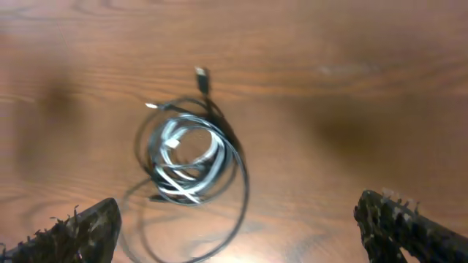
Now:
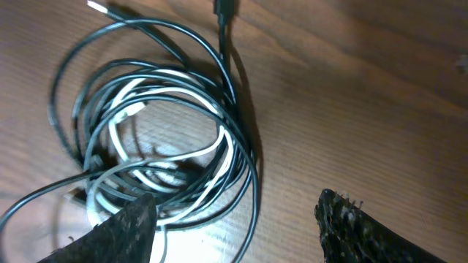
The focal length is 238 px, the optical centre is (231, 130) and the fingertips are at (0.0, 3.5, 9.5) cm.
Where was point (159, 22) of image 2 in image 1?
[177, 102]
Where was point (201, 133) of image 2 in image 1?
[206, 144]
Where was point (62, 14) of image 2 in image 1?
[133, 115]
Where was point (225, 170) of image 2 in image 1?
[222, 158]
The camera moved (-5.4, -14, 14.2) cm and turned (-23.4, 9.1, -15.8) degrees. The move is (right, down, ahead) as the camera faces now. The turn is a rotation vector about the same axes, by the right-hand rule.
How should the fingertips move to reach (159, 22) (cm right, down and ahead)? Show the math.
Same point in image 1: (177, 102)
Lens distortion: small
Without the rotation = (177, 102) rotated by (23.4, -9.1, 15.8) degrees = (150, -36)
Shift in y = -36 - 22 = -58 px
Pixels from centre = -36 - 130 = -166 px
Depth = (focal length * move down - pixels from centre * move ahead) / shift = (238 * (-14) - (-166) * 14.2) / (-58) = (-3332 - (-2357.2)) / (-58) = -974.8 / (-58) = 16.8 cm
Right of the camera = (x - centre x) * depth / focal length = (159 - 231) * 16.8 / 238 = -5.1 cm
Down from the camera = (y - centre y) * depth / focal length = (22 - 130) * 16.8 / 238 = -7.6 cm
Offset = (right, down, depth) - fingertips = (-5.1, -7.6, 16.8) - (0.0, 3.5, 9.5) = (-5.1, -11.1, 7.3) cm
Between the fingers? no
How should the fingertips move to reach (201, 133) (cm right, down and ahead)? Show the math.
Same point in image 1: (206, 144)
Lens distortion: small
Without the rotation = (206, 144) rotated by (23.4, -9.1, 15.8) degrees = (175, 29)
Shift in y = 29 - 133 = -104 px
Pixels from centre = 29 - 130 = -101 px
Depth = (focal length * move down - pixels from centre * move ahead) / shift = (238 * (-14) - (-101) * 14.2) / (-104) = (-3332 - (-1434.2)) / (-104) = -1897.8 / (-104) = 18.2 cm
Right of the camera = (x - centre x) * depth / focal length = (201 - 231) * 18.2 / 238 = -2.3 cm
Down from the camera = (y - centre y) * depth / focal length = (133 - 130) * 18.2 / 238 = 0.2 cm
Offset = (right, down, depth) - fingertips = (-2.3, 0.2, 18.2) - (0.0, 3.5, 9.5) = (-2.3, -3.3, 8.7) cm
Between the fingers? no
